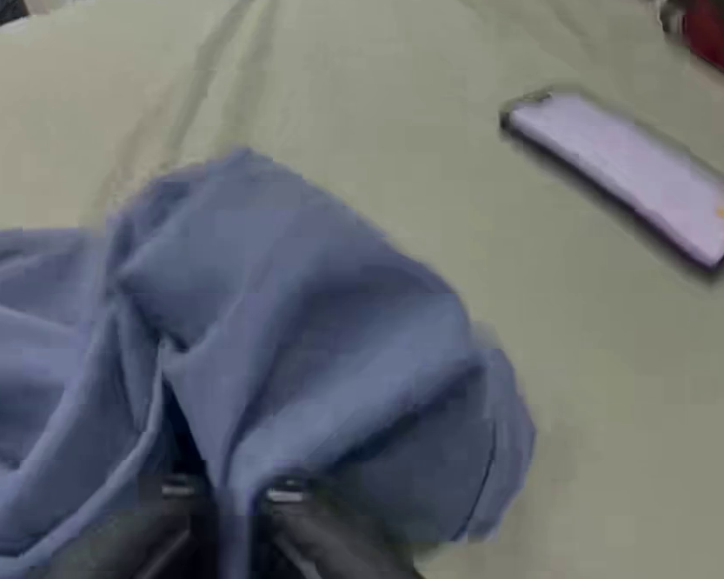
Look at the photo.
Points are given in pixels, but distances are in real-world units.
[request] Measure how far pixel (x=610, y=310) and pixel (x=268, y=467) are from each other.
[reply] approx. 0.160 m
[request] What depth does the camera see pixel (x=268, y=467) at?
[reply] approx. 0.099 m
[request] Are the camera and pixel (x=49, y=512) less than 0.23 m apart? Yes or no?
[reply] yes
[request] Tell me how much more distant pixel (x=320, y=337) is than pixel (x=349, y=564).
[reply] approx. 0.047 m
[request] how far between pixel (x=349, y=564) and pixel (x=321, y=400)
[reply] approx. 0.045 m
[request] Pixel (x=321, y=400) is how far from the camera?
[reply] approx. 0.111 m
